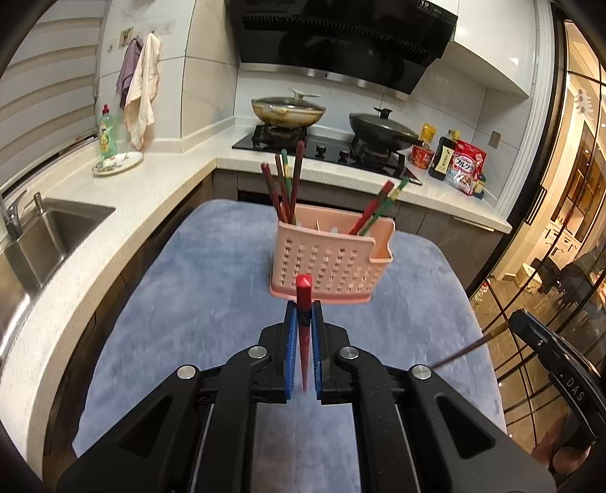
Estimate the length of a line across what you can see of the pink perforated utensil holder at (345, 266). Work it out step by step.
True size ≈ 15.6 cm
Opposite edges: (327, 301), (339, 210)
Apparent size = √((339 - 327)² + (301 - 210)²) = 92 px
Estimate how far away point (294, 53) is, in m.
0.82
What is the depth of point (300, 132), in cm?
94.7
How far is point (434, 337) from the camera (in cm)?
36.5
